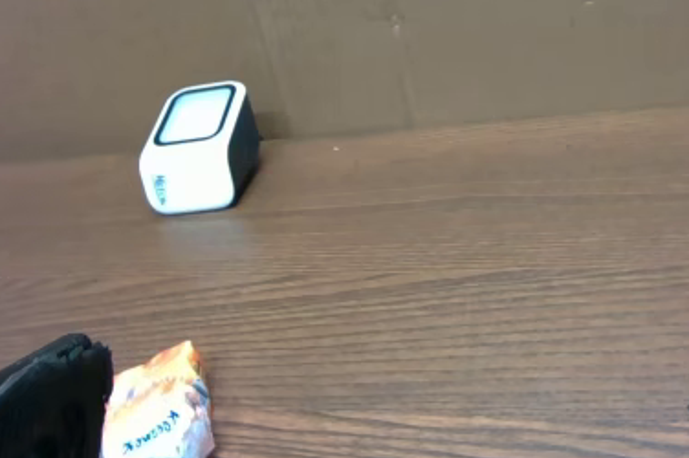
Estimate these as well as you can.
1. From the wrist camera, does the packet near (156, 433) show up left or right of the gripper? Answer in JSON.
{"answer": "left"}
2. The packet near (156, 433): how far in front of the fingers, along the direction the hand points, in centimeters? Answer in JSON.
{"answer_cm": 13.6}
